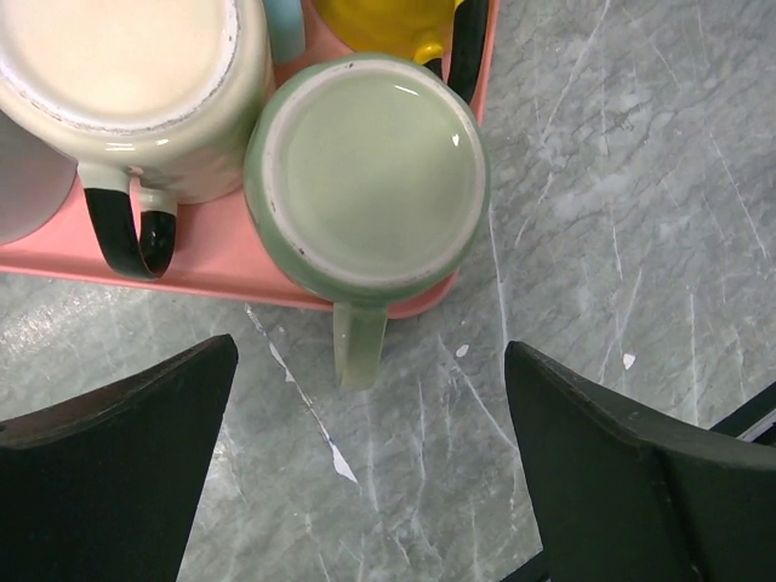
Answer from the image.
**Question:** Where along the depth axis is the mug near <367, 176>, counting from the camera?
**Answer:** Its depth is about 14.8 cm.

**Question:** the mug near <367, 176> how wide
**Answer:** Around 7.7 cm across.

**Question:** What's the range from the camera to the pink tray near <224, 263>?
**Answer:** Estimated at 22.5 cm.

